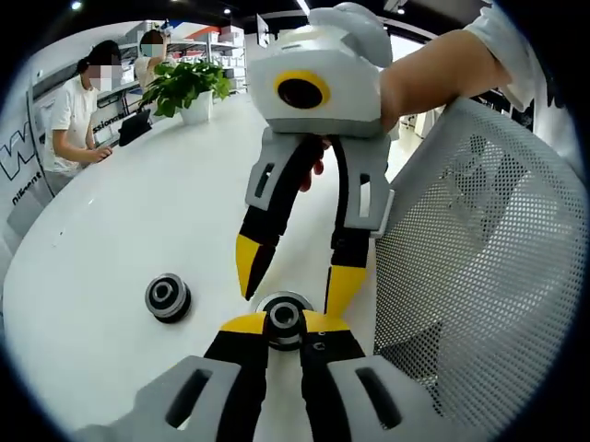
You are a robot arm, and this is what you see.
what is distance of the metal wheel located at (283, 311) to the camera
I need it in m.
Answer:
Approximately 0.128 m.
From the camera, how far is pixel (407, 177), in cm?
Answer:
Approximately 19.9 cm.
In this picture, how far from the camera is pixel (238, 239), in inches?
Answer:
Approximately 5.5 in.
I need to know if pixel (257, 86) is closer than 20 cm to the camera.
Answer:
Yes.
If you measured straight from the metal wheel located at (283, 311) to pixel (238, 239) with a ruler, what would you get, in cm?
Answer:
Approximately 6.1 cm.
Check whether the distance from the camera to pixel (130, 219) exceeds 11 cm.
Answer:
Yes.
